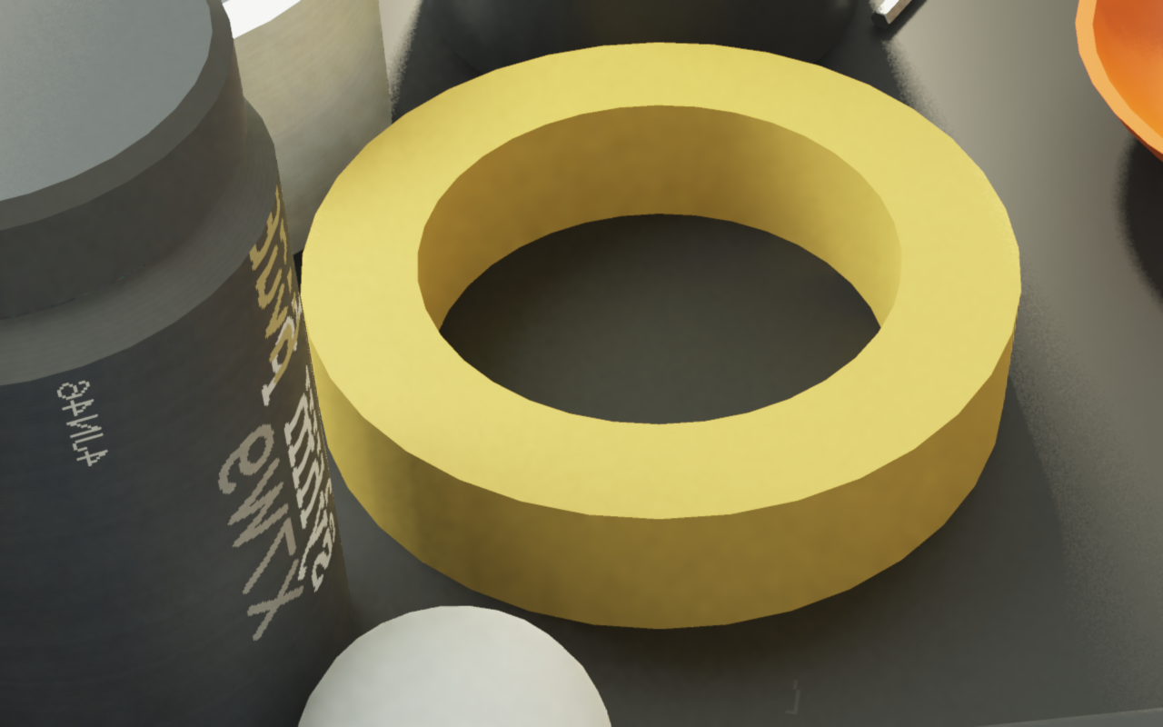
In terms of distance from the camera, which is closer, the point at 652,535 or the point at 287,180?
the point at 652,535

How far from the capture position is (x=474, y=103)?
357 mm

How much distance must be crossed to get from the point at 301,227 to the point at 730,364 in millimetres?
80

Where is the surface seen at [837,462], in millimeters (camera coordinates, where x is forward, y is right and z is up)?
(294, 36, -14)

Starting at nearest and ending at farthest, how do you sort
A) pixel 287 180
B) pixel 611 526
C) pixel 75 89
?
pixel 75 89
pixel 611 526
pixel 287 180

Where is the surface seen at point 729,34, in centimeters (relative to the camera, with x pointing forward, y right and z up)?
(38.4, 2.7, 6.0)

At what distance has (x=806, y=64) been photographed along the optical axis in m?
0.362

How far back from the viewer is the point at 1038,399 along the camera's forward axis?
1.100ft

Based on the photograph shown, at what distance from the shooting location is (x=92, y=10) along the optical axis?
229 millimetres

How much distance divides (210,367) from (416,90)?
0.178 metres

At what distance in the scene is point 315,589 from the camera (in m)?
0.271

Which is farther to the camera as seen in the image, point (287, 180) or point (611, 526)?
point (287, 180)

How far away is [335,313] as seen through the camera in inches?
12.58

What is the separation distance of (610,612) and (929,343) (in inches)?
2.44

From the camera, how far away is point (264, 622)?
261mm

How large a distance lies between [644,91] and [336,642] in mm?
121

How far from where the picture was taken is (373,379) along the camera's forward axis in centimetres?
30.9

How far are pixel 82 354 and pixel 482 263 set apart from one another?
148mm

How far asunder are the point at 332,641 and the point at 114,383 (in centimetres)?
7.1

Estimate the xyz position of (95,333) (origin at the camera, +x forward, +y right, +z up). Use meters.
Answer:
(0.218, -0.051, 0.003)

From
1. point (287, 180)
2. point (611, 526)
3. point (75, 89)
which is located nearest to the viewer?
point (75, 89)

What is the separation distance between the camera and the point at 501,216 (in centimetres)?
35.8
